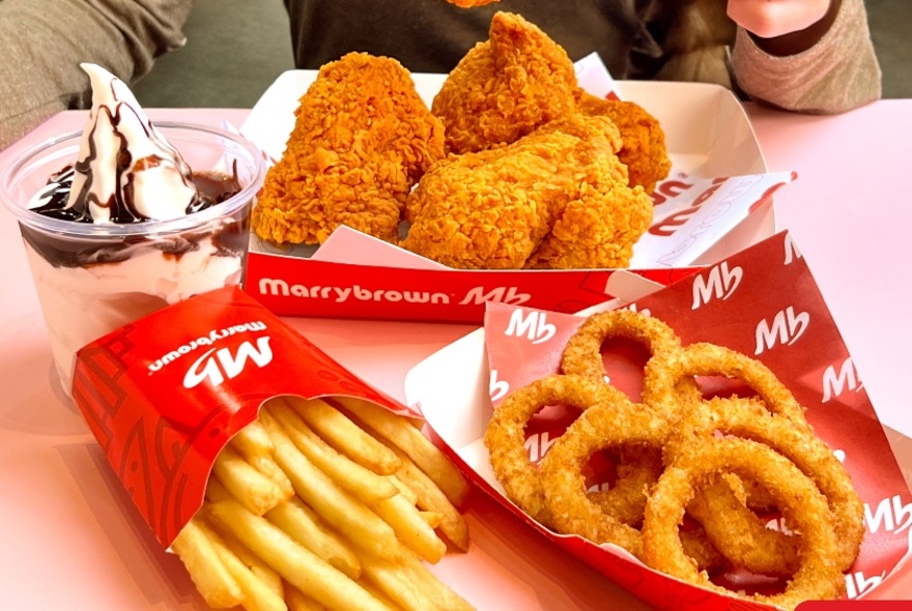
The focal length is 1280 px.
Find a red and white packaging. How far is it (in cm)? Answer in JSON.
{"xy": [432, 291], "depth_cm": 51.9}
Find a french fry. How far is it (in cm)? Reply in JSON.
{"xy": [332, 498], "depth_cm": 40.3}
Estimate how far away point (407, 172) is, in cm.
55.6
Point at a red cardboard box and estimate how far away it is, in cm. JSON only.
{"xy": [194, 393], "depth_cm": 41.4}
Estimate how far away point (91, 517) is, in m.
0.44
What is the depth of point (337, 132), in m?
0.54
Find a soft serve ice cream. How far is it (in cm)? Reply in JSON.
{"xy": [135, 220], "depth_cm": 43.9}
